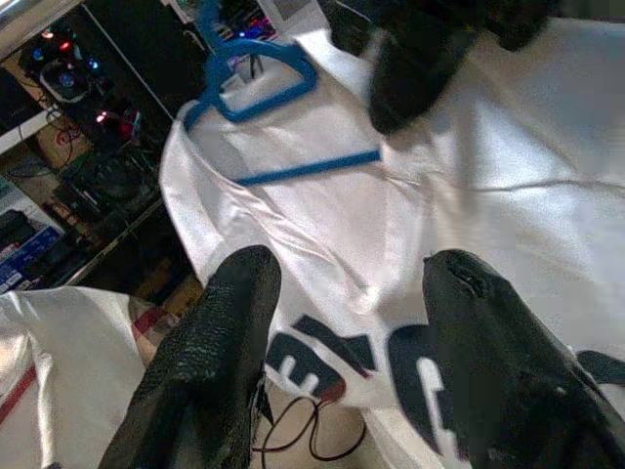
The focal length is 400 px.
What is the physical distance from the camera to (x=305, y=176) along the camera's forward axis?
278 millimetres

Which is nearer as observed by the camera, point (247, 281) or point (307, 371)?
point (247, 281)

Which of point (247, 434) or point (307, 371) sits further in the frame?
point (307, 371)

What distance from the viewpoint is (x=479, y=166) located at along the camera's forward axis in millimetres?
197

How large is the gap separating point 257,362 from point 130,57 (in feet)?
3.167

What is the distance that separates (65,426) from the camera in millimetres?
335

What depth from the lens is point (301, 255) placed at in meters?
0.300

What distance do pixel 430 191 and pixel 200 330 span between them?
0.570 feet

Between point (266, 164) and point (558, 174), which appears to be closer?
point (558, 174)

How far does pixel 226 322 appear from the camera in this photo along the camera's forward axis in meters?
0.068

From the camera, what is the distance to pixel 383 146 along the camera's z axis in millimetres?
226

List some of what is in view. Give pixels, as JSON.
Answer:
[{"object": "blue hanger", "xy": [256, 82]}]

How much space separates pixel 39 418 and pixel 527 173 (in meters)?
0.393

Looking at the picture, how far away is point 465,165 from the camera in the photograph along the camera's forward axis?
19.9 cm

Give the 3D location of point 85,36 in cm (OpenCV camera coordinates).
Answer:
(-49.2, -41.8, 84.2)

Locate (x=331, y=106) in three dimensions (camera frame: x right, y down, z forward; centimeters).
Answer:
(0.8, -7.6, 24.0)

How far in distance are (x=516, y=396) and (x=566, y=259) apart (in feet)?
0.527

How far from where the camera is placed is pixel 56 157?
103.8 centimetres
